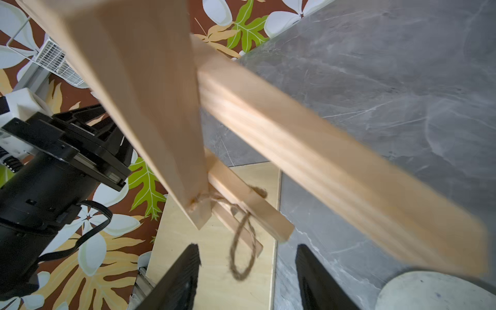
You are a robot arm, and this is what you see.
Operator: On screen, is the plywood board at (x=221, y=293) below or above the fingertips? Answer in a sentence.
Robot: In the photo, the plywood board at (x=221, y=293) is below the fingertips.
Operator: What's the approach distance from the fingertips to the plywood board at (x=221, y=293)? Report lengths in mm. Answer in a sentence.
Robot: In the pointing direction, the distance still to close between the jaws and the plywood board at (x=221, y=293) is 128 millimeters.
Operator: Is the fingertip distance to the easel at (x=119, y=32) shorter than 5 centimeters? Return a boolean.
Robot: false
